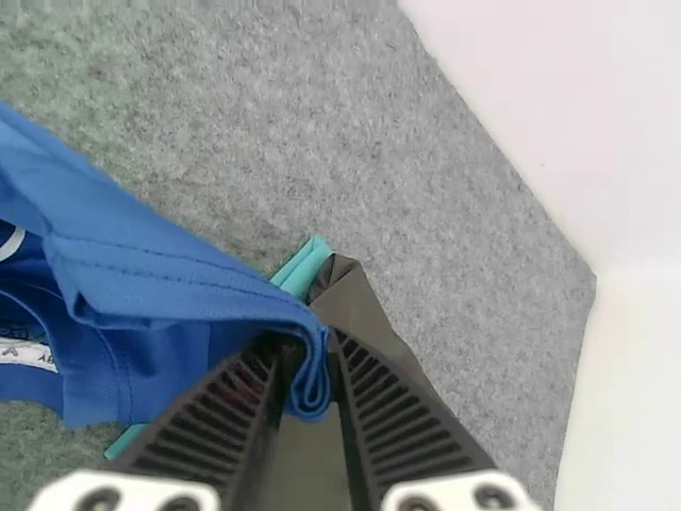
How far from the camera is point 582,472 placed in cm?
48.5

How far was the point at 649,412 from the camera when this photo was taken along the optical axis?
47.7cm

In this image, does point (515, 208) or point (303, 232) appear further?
point (515, 208)

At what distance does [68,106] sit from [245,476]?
0.749 feet

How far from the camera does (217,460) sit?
0.274ft

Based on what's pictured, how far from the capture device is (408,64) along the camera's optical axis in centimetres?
41.6

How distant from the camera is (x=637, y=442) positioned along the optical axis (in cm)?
46.8

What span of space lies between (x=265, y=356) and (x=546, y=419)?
45.7cm

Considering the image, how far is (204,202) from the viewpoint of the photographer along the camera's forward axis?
28.0 cm

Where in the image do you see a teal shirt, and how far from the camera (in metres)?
(303, 262), 0.306 metres

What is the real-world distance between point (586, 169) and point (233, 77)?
0.363 m

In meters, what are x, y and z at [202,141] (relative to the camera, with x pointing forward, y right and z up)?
(0.284, -0.088, 0.068)

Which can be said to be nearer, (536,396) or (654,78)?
(654,78)

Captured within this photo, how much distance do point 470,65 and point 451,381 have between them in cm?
28.2

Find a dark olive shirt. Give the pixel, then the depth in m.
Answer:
[372,320], 0.310 m

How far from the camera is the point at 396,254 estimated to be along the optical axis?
1.242 feet

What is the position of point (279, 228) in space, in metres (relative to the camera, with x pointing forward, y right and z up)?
(0.310, -0.047, 0.018)

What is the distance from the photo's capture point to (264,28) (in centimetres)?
32.2

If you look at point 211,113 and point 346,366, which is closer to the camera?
point 346,366
